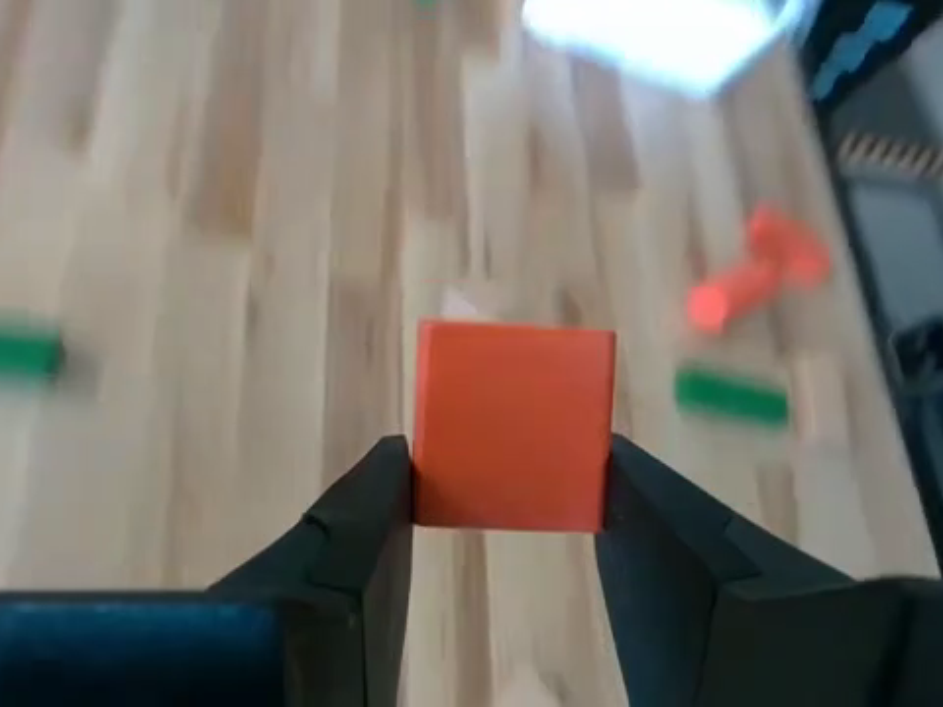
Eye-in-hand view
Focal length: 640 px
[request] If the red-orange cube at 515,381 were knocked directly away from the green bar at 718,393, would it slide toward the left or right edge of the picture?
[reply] left
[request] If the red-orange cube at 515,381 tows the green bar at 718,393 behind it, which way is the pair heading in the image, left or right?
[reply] left
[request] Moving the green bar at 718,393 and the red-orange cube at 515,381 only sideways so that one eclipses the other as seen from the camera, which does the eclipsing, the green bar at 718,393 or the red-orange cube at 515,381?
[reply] the red-orange cube
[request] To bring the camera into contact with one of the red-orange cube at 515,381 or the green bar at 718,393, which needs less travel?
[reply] the red-orange cube
